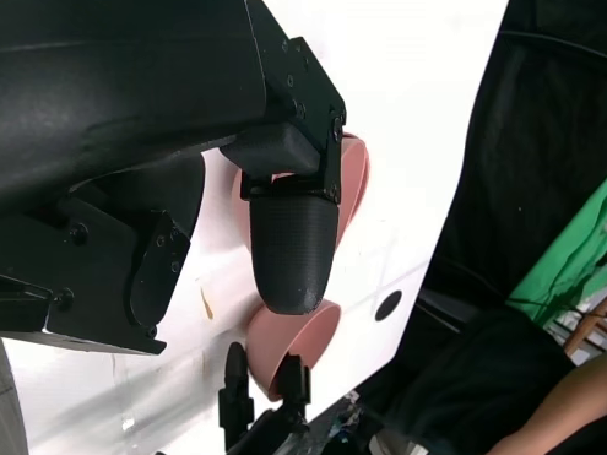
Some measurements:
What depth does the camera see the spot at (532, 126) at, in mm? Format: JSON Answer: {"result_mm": 867}
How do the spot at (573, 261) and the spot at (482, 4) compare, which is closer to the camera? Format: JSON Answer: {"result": "spot at (482, 4)"}
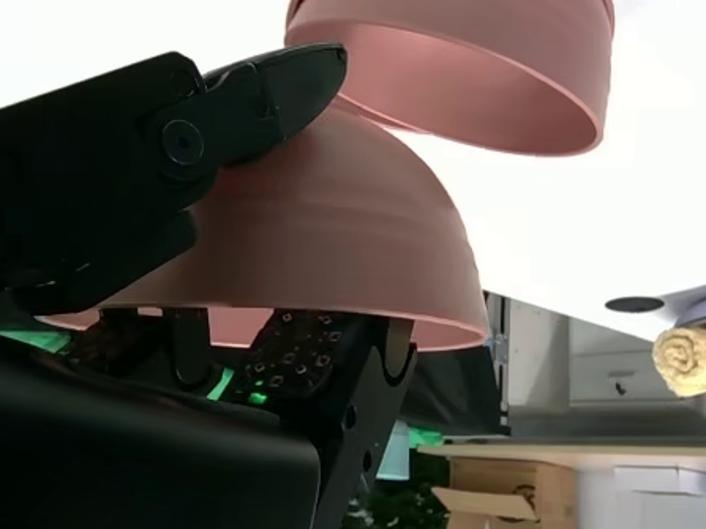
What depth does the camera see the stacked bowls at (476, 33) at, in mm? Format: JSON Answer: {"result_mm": 168}
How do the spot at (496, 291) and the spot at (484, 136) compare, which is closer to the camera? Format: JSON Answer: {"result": "spot at (484, 136)"}
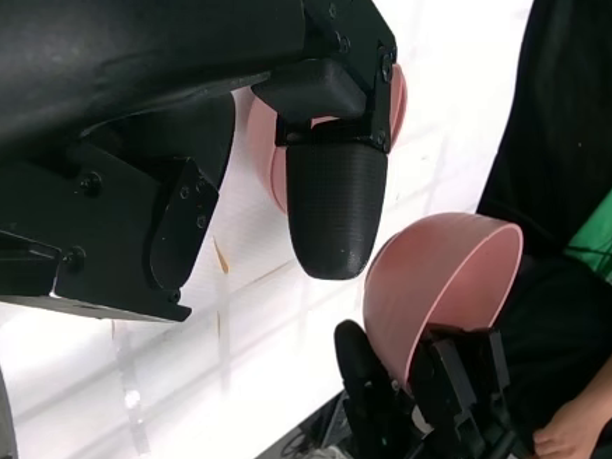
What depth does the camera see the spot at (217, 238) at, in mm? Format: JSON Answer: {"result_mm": 423}
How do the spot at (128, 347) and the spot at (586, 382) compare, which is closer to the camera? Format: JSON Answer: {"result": "spot at (128, 347)"}
